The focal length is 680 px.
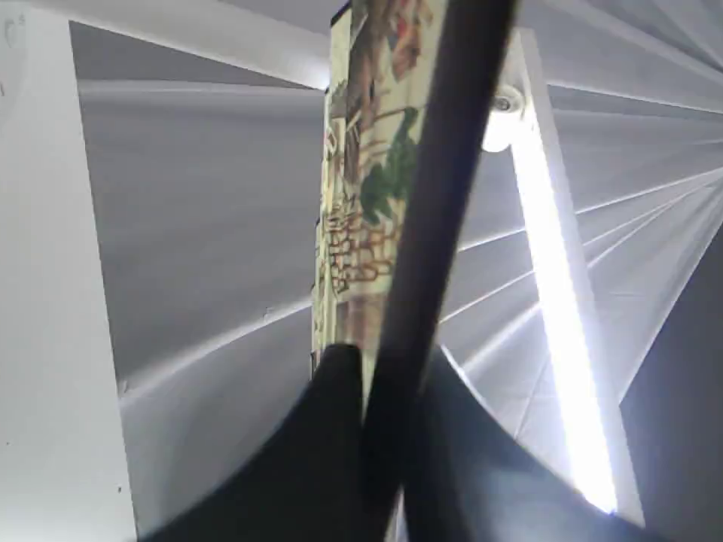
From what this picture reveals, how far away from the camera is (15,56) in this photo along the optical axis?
15.45 inches

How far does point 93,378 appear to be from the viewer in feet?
2.12

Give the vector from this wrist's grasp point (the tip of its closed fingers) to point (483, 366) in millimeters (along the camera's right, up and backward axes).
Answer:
(305, -219, -1600)

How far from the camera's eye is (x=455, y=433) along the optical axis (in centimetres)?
8.7

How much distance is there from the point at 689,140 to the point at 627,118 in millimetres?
148

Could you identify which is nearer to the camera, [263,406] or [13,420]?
[13,420]

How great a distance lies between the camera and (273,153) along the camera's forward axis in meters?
1.34

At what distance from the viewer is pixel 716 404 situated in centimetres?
365.2

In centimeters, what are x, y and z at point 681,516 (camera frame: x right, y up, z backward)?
(181.0, -138.4, -391.8)

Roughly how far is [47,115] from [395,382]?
48.2cm

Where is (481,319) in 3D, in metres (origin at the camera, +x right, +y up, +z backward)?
(0.286, -0.115, -1.621)

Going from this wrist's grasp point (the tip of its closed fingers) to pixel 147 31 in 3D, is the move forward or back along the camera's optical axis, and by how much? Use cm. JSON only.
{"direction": "forward", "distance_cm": 21.4}

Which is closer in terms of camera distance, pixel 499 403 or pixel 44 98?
pixel 44 98

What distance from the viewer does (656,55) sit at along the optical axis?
4.130ft

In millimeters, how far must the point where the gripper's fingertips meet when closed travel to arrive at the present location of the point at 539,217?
196

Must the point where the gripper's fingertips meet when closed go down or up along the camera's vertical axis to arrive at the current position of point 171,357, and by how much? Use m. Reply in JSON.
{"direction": "down", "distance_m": 0.180}

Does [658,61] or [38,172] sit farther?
[658,61]

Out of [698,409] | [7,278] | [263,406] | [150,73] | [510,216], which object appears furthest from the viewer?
[698,409]

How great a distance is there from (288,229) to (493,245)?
45.4 cm

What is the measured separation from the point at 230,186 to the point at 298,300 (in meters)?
0.32

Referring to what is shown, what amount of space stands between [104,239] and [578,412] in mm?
1315

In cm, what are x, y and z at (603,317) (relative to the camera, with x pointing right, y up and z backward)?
(59.2, -11.3, -166.4)

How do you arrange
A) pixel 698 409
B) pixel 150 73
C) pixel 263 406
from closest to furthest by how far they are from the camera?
pixel 150 73 → pixel 263 406 → pixel 698 409

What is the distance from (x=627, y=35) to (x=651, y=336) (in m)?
0.80

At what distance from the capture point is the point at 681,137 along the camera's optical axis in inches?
53.64

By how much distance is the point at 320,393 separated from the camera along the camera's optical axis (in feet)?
0.32

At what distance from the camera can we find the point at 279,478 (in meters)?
0.08
